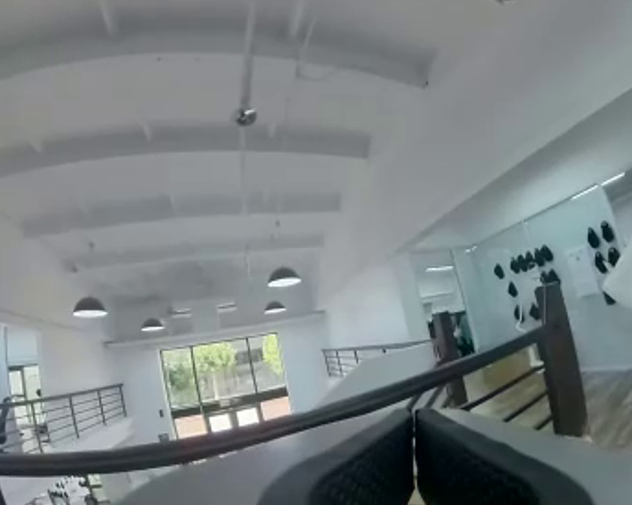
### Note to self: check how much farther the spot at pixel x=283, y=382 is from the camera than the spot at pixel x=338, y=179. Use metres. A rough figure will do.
2.7 m

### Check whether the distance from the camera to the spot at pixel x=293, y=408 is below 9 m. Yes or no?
yes

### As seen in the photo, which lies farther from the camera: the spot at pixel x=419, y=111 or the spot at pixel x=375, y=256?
the spot at pixel x=375, y=256

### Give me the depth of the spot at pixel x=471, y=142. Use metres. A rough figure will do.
1.9 m

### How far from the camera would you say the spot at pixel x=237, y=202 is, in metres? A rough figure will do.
4.7 m

